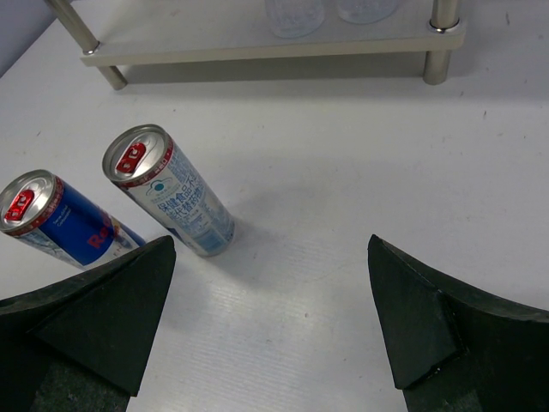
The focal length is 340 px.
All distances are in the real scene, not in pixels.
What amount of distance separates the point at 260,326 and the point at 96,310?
214 millimetres

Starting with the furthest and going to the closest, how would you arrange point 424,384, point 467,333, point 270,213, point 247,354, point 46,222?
point 270,213 > point 247,354 > point 46,222 > point 424,384 > point 467,333

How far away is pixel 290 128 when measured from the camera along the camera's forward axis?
0.396 meters

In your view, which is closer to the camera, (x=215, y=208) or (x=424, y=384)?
(x=424, y=384)

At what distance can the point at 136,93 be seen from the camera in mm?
511

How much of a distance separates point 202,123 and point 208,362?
0.288 m

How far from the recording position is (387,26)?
348mm

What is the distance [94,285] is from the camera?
90 millimetres

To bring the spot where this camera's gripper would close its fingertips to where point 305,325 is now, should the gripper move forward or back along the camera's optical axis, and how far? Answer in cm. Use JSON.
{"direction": "forward", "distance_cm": 12.9}

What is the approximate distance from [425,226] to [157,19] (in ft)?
1.494

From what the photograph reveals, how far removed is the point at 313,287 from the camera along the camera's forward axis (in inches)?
11.53

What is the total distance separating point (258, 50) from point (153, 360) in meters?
0.339

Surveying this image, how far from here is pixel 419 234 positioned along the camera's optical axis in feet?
0.963

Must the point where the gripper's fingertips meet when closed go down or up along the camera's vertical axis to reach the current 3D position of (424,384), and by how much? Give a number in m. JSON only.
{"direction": "down", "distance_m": 0.029}

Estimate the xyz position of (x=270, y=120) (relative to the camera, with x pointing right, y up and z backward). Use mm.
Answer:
(-14, 101, -410)

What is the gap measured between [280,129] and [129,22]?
0.996ft

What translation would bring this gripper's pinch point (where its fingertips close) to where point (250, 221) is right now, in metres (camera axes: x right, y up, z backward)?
(-0.026, 0.001, -0.194)

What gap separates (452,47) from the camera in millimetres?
328

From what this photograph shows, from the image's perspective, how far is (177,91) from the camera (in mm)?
489

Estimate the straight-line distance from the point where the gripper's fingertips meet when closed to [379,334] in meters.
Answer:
0.161

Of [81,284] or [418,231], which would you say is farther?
[418,231]

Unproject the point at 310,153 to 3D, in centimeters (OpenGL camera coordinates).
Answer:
(3.1, 5.6, -37.0)

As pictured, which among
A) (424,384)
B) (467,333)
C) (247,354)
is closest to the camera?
(467,333)

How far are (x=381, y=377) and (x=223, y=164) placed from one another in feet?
0.876

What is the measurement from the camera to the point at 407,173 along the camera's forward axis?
0.327 metres

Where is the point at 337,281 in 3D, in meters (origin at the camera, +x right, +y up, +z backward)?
(0.048, -0.067, -0.290)

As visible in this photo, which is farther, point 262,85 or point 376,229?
point 262,85
